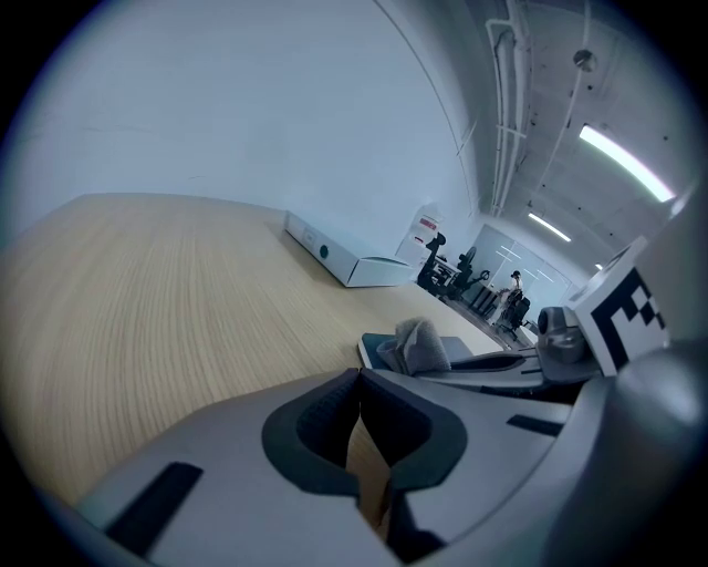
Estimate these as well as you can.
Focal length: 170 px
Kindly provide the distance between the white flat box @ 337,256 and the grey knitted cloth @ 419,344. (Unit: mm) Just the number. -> 220
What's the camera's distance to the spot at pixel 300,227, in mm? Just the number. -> 393
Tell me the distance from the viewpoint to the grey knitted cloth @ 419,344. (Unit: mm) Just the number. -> 130
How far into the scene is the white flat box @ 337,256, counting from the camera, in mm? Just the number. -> 304
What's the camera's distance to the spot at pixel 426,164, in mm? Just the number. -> 1332
